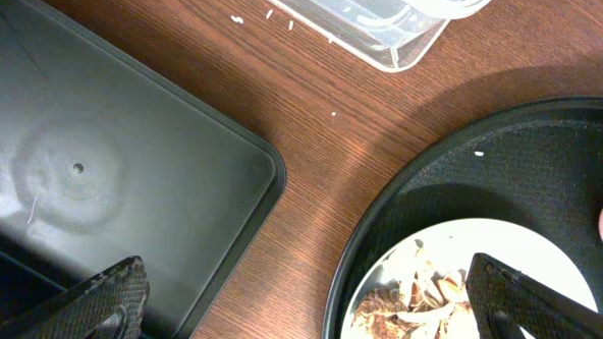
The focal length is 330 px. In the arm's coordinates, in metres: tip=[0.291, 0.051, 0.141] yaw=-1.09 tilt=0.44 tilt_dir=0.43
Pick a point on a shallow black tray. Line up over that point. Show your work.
Shallow black tray: pixel (127, 174)
Where the gripper would land: (304, 198)
Offset right in the picture ≈ -0.131 m
Offset up in the picture ≈ 0.017 m
Picture right, in the arm's axes = (cos(yaw), sin(yaw)) = (cos(-1.09), sin(-1.09)) = (0.462, -0.887)
Picture up, in the arm's axes = (-sin(yaw), cos(yaw)) = (0.887, 0.462)
Move = offset right * picture right + offset up * picture up = -0.131 * (0.462, -0.887) + 0.017 * (0.887, 0.462) = (-0.045, 0.124) m
Goal = tip + move = (0.291, 0.051) + (-0.045, 0.124) = (0.246, 0.175) m
Distance to move = sqrt((-0.045)^2 + 0.124^2) = 0.132 m
Already lined up (within 0.02 m)? 0.132 >= 0.02, so no
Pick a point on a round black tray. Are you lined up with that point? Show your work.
Round black tray: pixel (555, 165)
Where the gripper would land: (304, 198)
Offset right in the picture ≈ 0.190 m
Offset up in the picture ≈ 0.026 m
Picture right, in the arm's axes = (cos(yaw), sin(yaw)) = (cos(-1.09), sin(-1.09)) = (0.462, -0.887)
Picture up, in the arm's axes = (-sin(yaw), cos(yaw)) = (0.887, 0.462)
Move = offset right * picture right + offset up * picture up = 0.190 * (0.462, -0.887) + 0.026 * (0.887, 0.462) = (0.111, -0.157) m
Goal = tip + move = (0.291, 0.051) + (0.111, -0.157) = (0.402, -0.106) m
Distance to move = sqrt(0.111^2 + (-0.157)^2) = 0.192 m
Lined up (within 0.02 m)? 0.192 >= 0.02, so no
